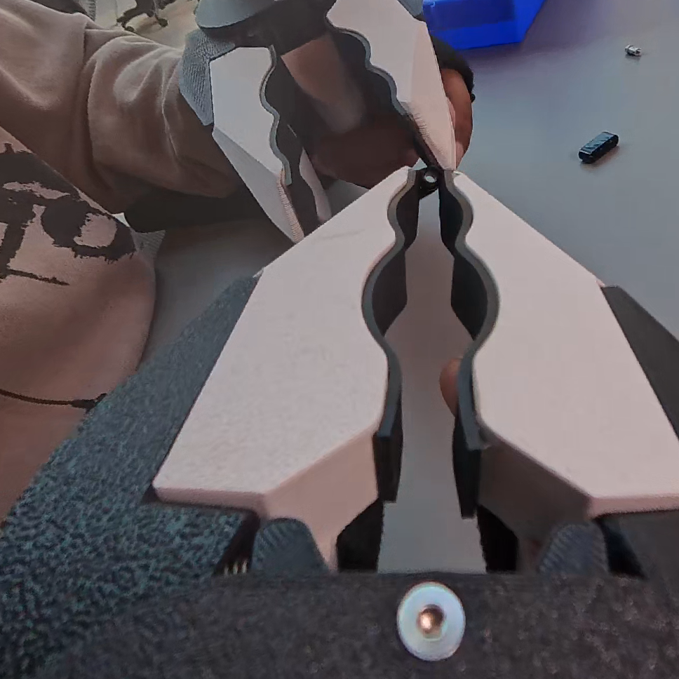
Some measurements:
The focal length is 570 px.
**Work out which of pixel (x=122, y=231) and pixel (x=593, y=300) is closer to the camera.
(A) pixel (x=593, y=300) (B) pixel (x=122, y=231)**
A

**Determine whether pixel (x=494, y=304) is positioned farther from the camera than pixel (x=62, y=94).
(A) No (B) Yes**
A

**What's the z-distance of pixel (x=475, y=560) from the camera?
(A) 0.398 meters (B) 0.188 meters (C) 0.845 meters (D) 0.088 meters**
B

